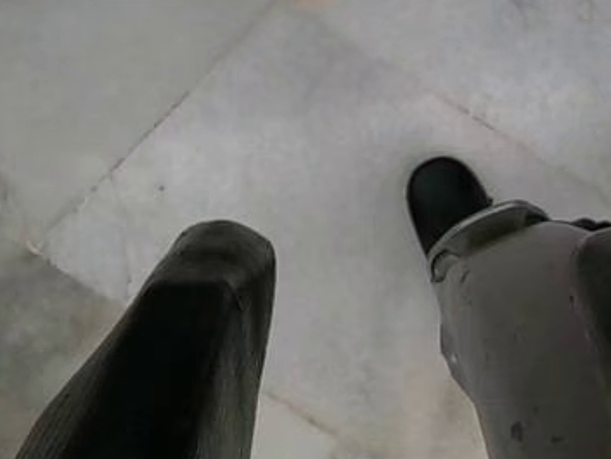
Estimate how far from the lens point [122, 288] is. Looks like 26.4 in.
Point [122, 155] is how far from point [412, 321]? 11.8 in or so.
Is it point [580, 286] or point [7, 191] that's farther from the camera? Point [7, 191] is the farther one.
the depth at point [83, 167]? That's 26.0 in.
